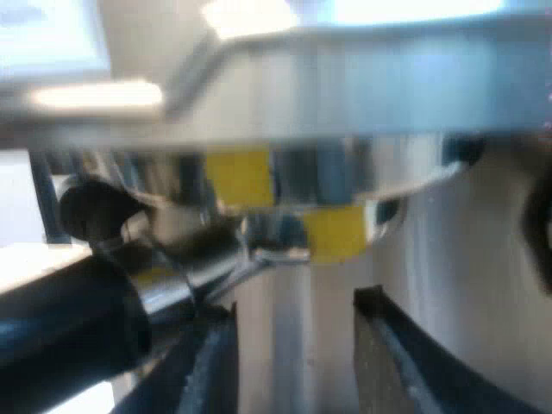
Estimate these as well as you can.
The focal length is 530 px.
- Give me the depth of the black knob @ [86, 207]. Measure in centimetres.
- ~20.8 cm
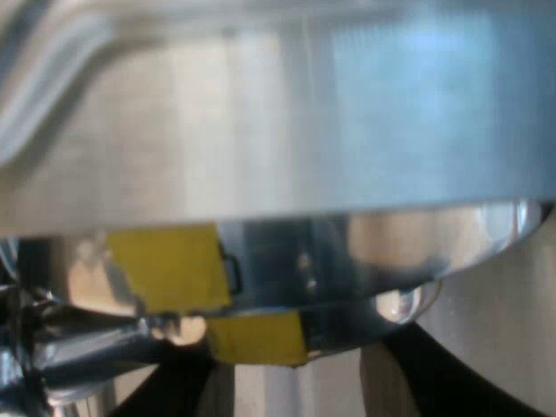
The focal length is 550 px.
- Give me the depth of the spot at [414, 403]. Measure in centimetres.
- ~7.3 cm
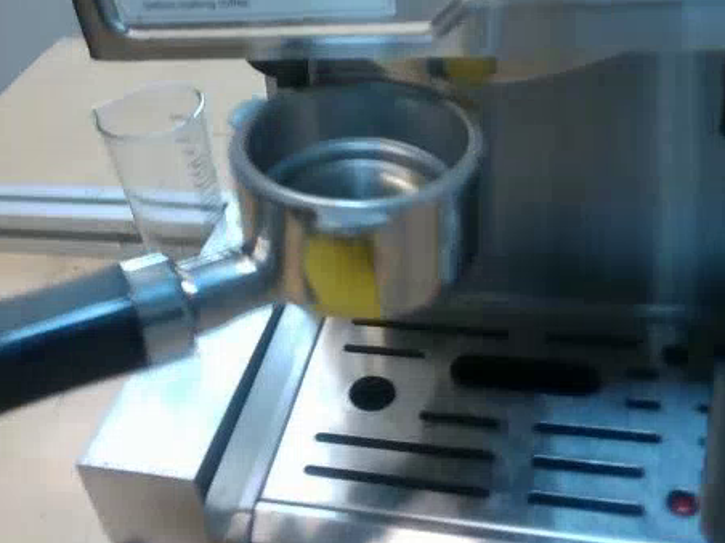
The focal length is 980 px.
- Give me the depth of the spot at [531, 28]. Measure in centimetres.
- ~21.7 cm
